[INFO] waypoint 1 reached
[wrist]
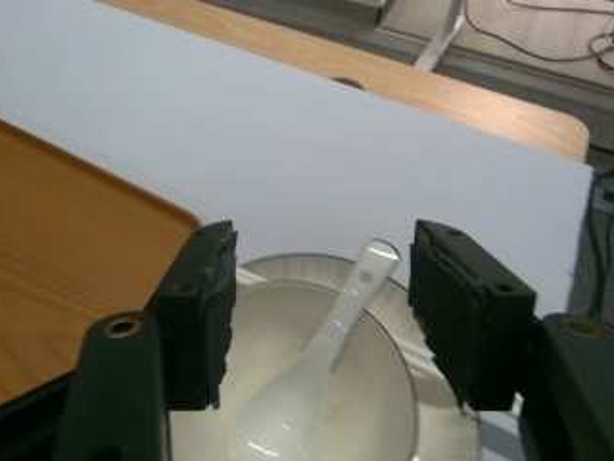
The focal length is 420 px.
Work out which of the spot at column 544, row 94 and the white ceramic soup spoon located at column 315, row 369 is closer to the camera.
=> white ceramic soup spoon located at column 315, row 369
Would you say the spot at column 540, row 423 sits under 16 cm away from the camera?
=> Yes.
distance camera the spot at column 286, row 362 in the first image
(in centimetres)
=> 24.9
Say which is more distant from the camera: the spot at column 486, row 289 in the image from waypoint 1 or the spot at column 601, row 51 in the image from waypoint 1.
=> spot at column 601, row 51 in the image from waypoint 1
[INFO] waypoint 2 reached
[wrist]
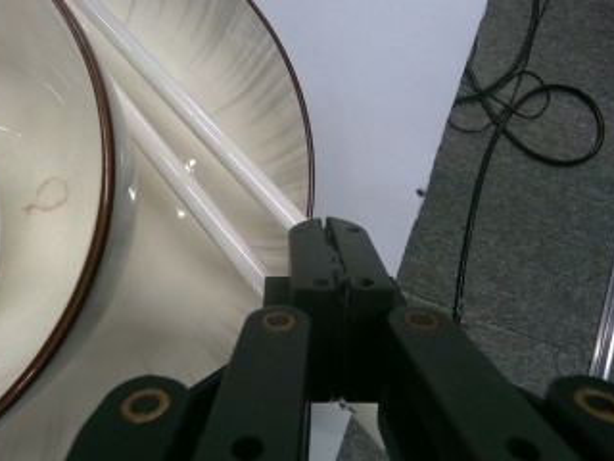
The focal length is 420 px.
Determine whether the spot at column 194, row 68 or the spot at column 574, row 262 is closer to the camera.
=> spot at column 194, row 68
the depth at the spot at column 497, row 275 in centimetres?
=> 88.9
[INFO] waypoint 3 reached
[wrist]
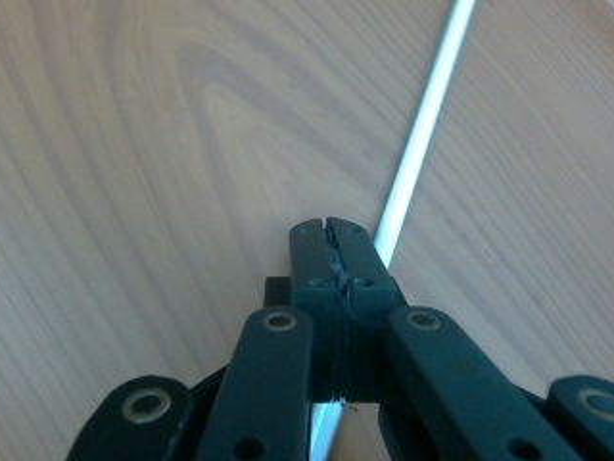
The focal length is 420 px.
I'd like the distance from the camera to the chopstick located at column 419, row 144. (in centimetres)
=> 12.0
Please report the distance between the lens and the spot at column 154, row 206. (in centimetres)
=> 11.7
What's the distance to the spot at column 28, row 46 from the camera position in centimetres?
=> 12.6
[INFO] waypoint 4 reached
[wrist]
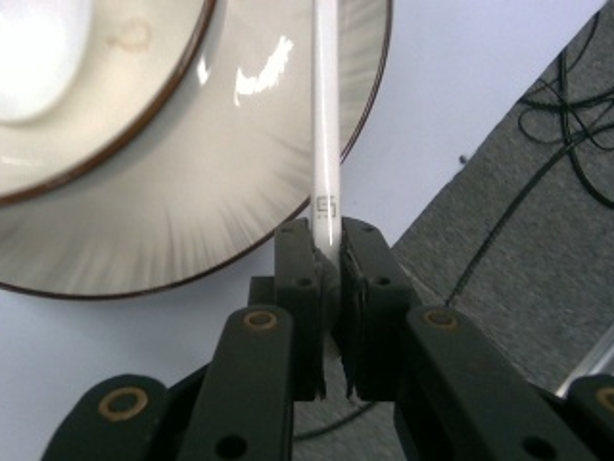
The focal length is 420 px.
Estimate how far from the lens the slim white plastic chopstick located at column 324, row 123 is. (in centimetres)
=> 10.0
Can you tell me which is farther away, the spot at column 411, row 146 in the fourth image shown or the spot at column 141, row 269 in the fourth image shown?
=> spot at column 411, row 146 in the fourth image shown
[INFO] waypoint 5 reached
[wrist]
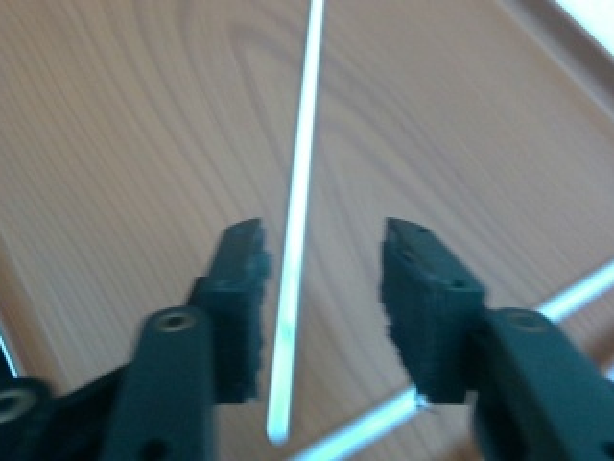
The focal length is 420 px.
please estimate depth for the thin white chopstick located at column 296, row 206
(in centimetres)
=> 16.9
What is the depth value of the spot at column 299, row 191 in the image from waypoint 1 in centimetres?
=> 35.0
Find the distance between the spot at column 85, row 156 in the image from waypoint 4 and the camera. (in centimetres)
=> 13.2
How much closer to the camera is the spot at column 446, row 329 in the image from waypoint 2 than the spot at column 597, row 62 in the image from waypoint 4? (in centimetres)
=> 83.6
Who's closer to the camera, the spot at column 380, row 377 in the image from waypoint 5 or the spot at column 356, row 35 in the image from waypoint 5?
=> spot at column 380, row 377 in the image from waypoint 5
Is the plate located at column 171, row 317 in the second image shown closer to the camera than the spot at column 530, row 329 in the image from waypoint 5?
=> No.
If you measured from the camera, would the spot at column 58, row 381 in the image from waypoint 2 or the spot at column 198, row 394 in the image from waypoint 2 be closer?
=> spot at column 198, row 394 in the image from waypoint 2
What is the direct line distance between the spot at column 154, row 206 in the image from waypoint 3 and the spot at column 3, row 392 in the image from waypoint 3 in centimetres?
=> 6.5
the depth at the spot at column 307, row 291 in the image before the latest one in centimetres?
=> 7.7
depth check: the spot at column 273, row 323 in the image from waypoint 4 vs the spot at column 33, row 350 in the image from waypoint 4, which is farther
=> spot at column 33, row 350 in the image from waypoint 4
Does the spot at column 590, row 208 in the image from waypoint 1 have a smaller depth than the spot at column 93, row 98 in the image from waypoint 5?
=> No.
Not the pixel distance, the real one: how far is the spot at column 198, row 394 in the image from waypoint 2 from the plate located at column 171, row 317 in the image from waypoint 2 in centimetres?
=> 7.5
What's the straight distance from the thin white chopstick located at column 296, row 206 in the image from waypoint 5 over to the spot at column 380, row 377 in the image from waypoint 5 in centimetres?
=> 7.2
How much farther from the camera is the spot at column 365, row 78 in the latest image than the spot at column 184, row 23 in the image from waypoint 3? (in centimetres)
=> 6.1
